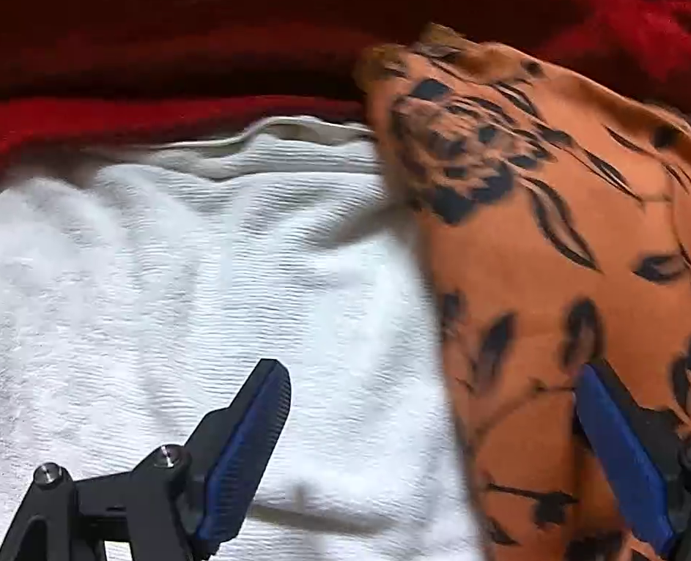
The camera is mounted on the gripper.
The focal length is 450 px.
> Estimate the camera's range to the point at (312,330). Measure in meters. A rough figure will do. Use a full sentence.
The range from the camera to the point at (312,330) is 0.19 meters.
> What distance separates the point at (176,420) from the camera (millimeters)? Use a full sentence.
The distance between the lens and the point at (176,420) is 170 millimeters.
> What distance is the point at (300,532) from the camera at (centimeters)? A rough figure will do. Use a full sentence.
The z-distance from the camera to the point at (300,532) is 15 centimeters.
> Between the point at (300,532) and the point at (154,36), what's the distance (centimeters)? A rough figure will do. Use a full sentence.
Measured point to point, the point at (300,532) and the point at (154,36) are 27 centimeters apart.
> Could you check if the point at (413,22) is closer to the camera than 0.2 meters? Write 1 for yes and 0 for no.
0
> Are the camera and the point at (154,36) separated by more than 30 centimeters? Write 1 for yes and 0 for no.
0
